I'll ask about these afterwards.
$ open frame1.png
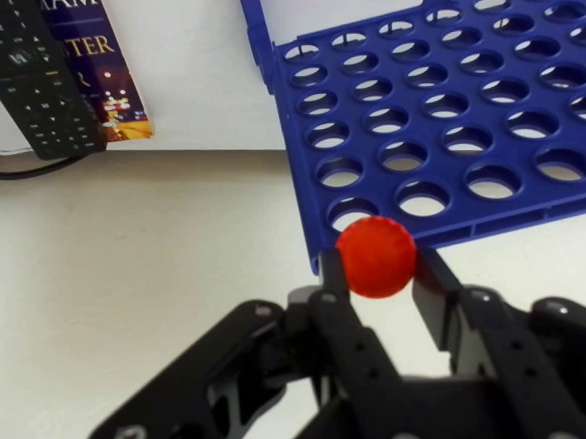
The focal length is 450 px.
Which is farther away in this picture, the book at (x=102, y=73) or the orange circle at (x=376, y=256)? book
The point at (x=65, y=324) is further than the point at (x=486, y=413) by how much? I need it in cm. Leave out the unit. 28.3
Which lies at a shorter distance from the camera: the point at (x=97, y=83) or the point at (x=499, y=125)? point at (x=499, y=125)
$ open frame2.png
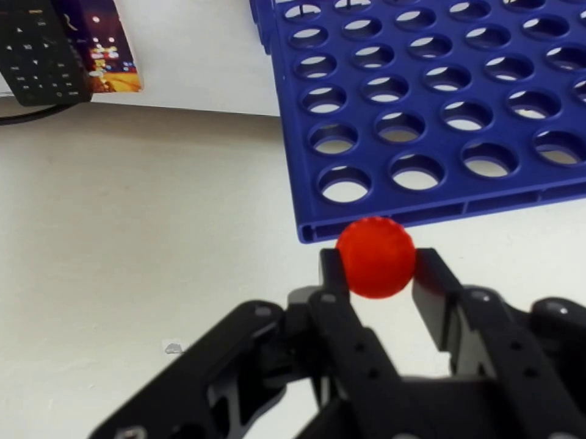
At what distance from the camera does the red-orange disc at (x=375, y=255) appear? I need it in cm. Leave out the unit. 16.6
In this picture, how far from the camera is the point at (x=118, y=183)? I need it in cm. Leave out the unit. 41.8
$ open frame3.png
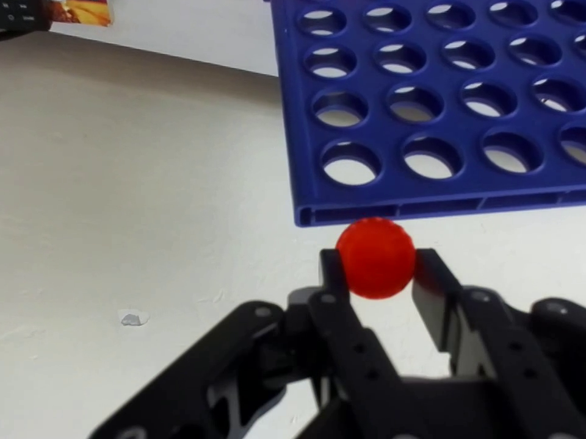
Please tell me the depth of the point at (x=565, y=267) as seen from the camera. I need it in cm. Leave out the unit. 47.1
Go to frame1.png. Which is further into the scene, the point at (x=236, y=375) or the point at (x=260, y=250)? point at (x=260, y=250)
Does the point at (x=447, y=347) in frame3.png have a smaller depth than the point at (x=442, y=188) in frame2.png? Yes.
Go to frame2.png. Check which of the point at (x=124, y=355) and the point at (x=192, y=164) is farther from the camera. point at (x=192, y=164)
